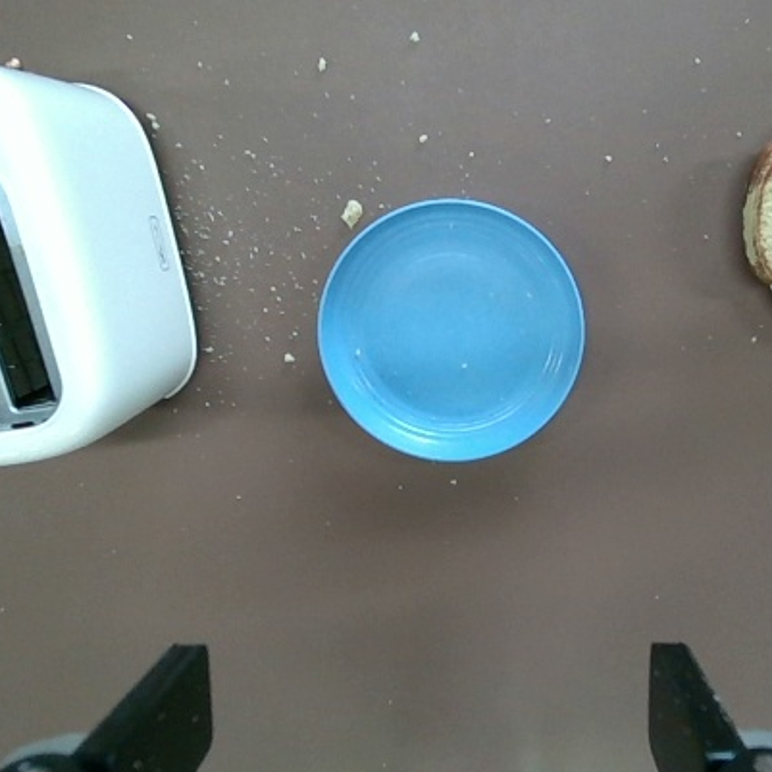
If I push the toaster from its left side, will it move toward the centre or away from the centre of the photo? toward the centre
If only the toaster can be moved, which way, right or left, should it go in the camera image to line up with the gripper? right
